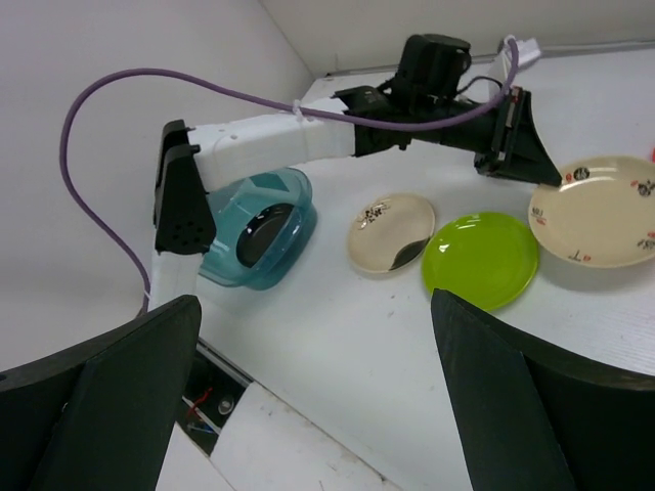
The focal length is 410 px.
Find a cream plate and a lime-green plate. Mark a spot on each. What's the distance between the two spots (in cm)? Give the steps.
Cream plate: at (595, 222), depth ≈ 47.7 cm
Lime-green plate: at (481, 258), depth ≈ 53.9 cm
Gap in the image plane ≈ 12.2 cm
Depth gap = 53.9 − 47.7 = 6.2 cm
Distance = √(gap in the image plane² + depth gap²) = √(12.2² + 6.2²) = 13.7 cm
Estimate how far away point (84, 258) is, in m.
0.791
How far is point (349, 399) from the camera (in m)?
0.537
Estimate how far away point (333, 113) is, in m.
0.438
